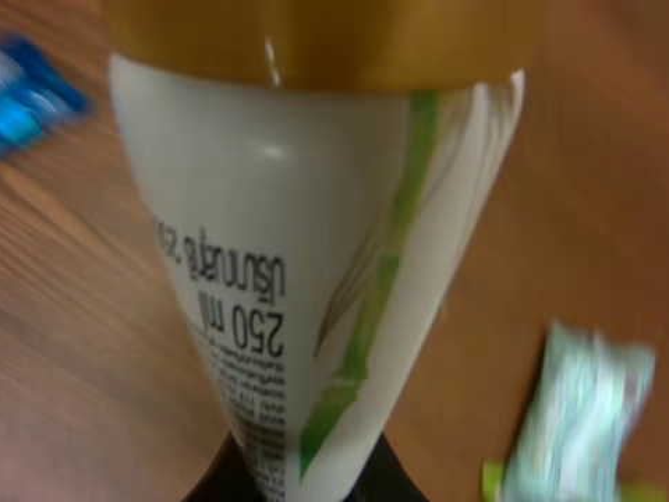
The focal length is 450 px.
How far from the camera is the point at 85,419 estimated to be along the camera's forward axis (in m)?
0.271

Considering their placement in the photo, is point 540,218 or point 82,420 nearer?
point 82,420

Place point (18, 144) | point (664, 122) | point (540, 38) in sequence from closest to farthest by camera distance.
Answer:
point (18, 144) < point (540, 38) < point (664, 122)

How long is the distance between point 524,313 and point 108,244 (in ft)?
0.986

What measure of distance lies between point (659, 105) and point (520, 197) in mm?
153

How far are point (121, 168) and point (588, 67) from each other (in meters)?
0.359

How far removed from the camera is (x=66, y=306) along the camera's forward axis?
0.878 feet

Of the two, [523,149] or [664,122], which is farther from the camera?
[664,122]

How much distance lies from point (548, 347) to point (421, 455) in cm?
12.5

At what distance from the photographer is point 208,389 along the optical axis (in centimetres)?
29.1

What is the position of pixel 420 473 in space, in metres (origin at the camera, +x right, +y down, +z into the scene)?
(0.061, 0.160, 0.330)

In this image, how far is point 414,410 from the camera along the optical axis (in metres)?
0.328

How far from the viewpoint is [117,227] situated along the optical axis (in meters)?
0.275

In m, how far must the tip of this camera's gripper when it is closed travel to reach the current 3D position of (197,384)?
0.217

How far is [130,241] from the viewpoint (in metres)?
0.277

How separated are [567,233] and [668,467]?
0.703 feet

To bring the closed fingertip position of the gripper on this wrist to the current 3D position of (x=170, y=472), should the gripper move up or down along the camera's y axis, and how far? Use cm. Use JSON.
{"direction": "down", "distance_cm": 10.8}

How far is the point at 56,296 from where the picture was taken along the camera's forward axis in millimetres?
266

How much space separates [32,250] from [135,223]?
0.062 metres

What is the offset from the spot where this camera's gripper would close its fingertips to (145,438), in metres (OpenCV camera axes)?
(-0.114, 0.085, 0.186)

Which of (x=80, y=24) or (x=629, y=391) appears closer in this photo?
(x=80, y=24)

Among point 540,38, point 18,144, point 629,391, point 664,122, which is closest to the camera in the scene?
point 18,144

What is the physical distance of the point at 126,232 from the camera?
27.7cm

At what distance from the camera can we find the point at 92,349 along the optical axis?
27.2 cm

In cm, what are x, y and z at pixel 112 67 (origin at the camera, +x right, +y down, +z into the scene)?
(-13.9, -11.4, 27.1)

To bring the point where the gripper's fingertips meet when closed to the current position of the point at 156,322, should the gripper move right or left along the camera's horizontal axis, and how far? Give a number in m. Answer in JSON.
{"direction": "left", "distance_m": 0.107}

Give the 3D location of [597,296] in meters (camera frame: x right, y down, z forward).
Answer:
(0.207, 0.036, 0.369)
